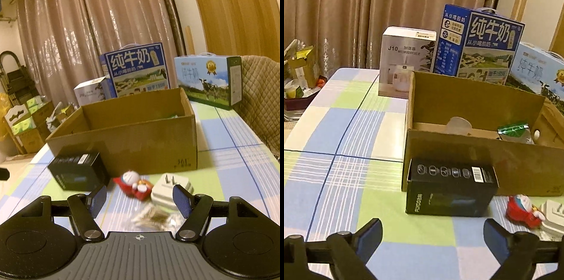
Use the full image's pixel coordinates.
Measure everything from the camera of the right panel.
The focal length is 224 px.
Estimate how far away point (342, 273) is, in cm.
6.5
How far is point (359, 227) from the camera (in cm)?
30.7
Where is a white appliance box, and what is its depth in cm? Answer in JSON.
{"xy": [407, 59], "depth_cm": 51.6}
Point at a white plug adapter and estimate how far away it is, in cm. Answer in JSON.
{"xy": [556, 217], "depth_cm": 34.7}
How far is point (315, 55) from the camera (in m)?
0.980
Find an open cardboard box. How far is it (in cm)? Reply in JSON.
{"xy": [488, 164], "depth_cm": 33.6}
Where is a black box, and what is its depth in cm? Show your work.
Pixel: (450, 190)
Edges: (407, 185), (496, 192)
Size in the image = √((496 − 407)² + (192 − 185)²) = 89 px
Real size ≈ 12.8 cm
Distance = focal length × real size ÷ size in the image = 224 × 12.8 ÷ 89 = 32.2 cm
